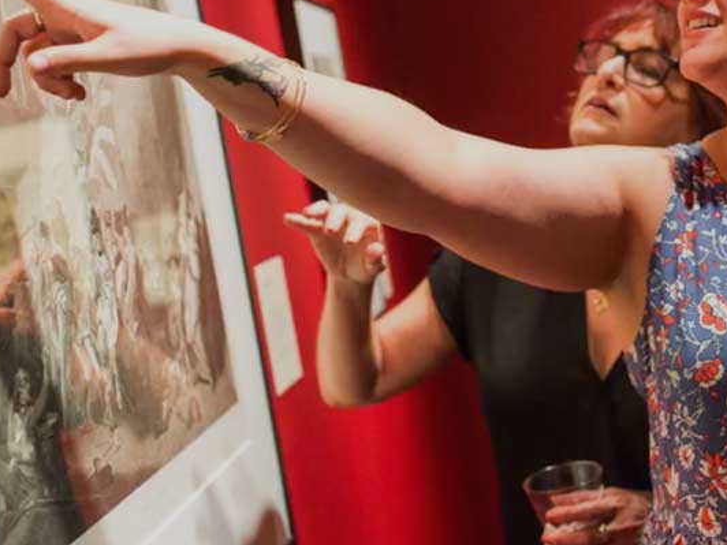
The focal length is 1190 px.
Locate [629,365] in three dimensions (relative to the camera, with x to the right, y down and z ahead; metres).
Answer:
(0.37, 0.13, 1.62)

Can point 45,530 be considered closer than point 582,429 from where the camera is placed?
Yes

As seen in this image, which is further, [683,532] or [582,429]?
[582,429]

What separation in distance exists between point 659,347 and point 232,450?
66cm

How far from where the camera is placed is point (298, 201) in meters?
2.58

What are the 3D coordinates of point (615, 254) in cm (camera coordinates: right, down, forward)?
(33, -2, 154)

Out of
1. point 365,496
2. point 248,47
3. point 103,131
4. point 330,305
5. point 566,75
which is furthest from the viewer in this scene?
point 566,75

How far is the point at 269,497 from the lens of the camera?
6.25ft

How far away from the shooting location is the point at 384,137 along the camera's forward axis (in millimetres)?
1230

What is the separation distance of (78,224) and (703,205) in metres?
0.77

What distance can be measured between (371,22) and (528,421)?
2.34 meters

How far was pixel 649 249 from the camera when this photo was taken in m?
1.51

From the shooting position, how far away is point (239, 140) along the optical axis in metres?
2.14

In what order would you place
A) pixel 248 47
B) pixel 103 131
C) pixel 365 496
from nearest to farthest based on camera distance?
pixel 248 47
pixel 103 131
pixel 365 496

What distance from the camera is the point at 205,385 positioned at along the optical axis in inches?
67.5

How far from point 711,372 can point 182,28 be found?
2.42 ft

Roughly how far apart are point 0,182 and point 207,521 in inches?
23.6

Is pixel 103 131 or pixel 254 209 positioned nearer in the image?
pixel 103 131

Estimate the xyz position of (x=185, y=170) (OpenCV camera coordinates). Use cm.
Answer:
(-25, -15, 176)

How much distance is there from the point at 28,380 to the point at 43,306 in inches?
3.5

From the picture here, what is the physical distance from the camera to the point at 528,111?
4.47 m

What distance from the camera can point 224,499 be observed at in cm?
171

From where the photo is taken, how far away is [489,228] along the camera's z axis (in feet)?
4.41
